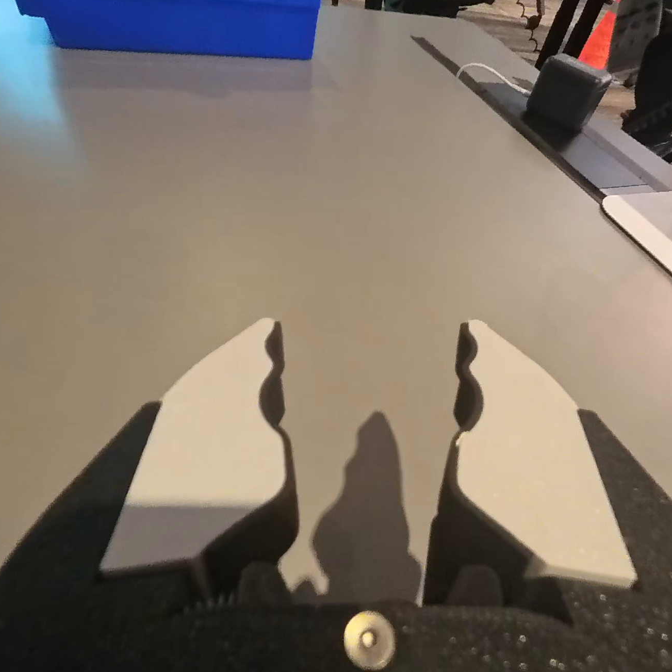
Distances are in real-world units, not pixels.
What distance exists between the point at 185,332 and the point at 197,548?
19.3 centimetres

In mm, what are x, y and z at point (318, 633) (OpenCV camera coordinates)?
(-2, 36, 48)

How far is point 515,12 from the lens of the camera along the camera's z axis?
14.039ft

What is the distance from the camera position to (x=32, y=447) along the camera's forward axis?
0.19 metres

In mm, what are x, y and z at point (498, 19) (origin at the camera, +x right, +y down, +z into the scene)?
(1585, -3022, 3999)

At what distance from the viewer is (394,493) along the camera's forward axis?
0.635ft

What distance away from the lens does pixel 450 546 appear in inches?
6.98

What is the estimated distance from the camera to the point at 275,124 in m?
0.41

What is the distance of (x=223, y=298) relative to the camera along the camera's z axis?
10.33 inches

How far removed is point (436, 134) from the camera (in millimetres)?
448

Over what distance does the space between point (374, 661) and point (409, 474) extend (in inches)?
6.18

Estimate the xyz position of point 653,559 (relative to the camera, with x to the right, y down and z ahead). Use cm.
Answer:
(4.8, 3.4, 5.7)

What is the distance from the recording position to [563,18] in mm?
2122

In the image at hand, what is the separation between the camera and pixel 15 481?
0.18 metres

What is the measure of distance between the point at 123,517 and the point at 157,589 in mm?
15

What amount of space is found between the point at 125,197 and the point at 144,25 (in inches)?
10.11
